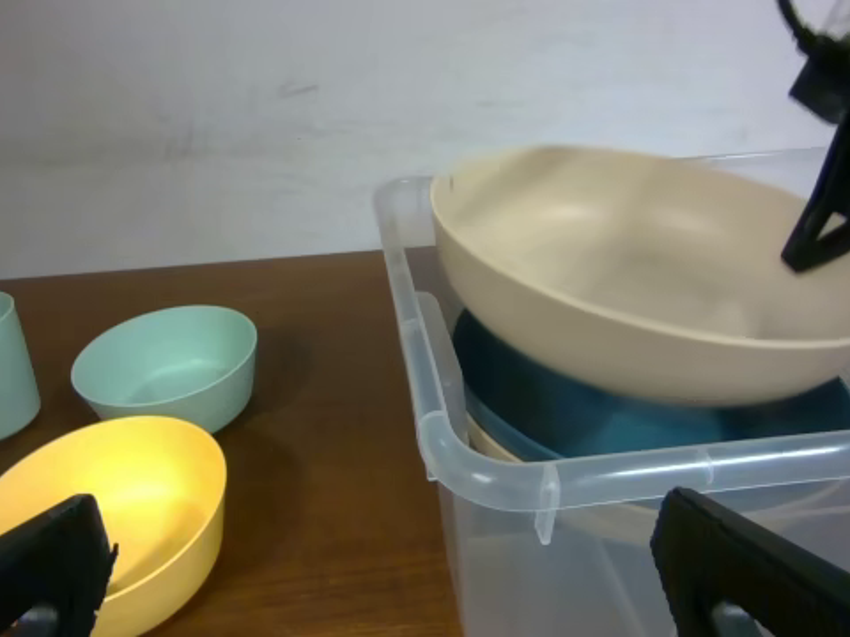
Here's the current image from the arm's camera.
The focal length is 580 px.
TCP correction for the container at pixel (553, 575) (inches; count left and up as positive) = -3, -5
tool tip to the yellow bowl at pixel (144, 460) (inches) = 10
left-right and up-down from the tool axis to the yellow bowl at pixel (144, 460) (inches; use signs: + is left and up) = 5, -5
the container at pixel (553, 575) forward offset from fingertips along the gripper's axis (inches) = 4
